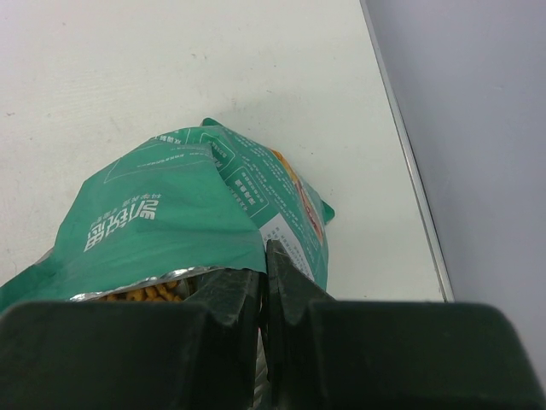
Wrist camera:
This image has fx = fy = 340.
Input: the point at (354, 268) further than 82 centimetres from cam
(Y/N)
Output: N.
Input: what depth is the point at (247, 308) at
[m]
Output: Somewhere near 0.079 metres.
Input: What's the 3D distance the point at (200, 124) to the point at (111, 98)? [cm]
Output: Roughly 12.8 centimetres.
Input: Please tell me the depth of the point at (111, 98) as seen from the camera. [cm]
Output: The depth is 46.0 centimetres.
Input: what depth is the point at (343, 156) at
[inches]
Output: Depth: 19.6 inches.
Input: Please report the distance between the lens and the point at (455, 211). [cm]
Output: Maybe 50.6 centimetres.
